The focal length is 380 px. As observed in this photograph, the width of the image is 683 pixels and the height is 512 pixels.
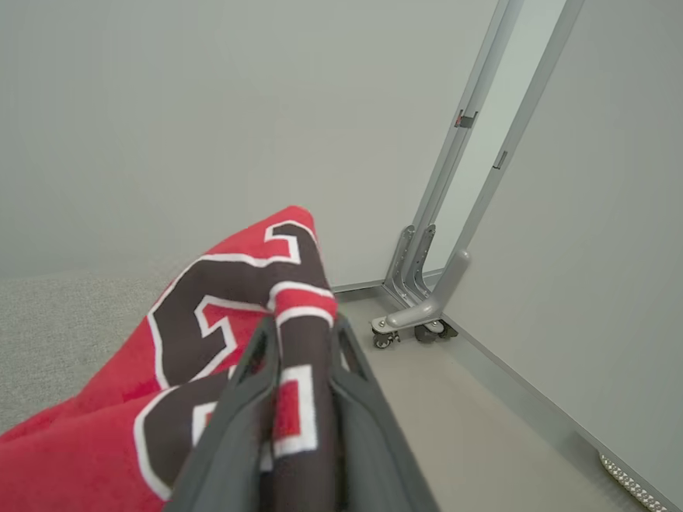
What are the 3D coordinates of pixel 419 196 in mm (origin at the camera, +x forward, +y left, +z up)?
(864, -166, 128)

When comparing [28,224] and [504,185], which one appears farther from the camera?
[504,185]

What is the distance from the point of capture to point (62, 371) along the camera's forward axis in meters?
0.232

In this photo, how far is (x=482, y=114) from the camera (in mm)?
792

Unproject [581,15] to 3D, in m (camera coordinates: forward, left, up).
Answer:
(0.575, -0.325, 0.327)

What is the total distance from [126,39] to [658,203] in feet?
2.323

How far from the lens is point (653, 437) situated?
57.1 cm

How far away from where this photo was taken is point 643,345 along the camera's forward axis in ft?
1.856

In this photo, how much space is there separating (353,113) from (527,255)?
0.383m

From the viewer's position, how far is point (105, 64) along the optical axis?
1.538 ft

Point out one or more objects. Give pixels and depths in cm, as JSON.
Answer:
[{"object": "wheeled metal frame leg", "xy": [422, 314], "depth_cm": 85.0}]

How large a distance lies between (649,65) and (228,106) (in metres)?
0.551

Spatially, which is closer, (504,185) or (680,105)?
(680,105)

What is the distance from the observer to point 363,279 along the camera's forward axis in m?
0.916

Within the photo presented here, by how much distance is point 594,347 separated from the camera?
24.52 inches

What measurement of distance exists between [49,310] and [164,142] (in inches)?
13.42

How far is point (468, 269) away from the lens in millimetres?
788

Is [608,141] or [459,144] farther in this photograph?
[459,144]
